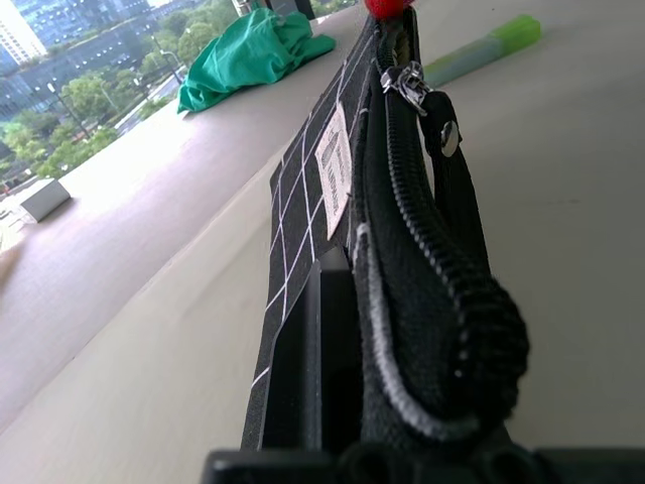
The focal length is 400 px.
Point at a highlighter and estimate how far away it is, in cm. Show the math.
Location: (485, 51)
Edges: (477, 40), (489, 64)
Size in pixels = sqrt((489 - 477)^2 + (64 - 40)^2) = 27 px
True size: about 1.9 cm
Distance from the camera = focal length * true size / size in pixels = 400 * 1.9 / 27 = 28.1 cm
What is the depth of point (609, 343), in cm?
11.3
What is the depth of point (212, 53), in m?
0.500
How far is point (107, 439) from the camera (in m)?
0.154
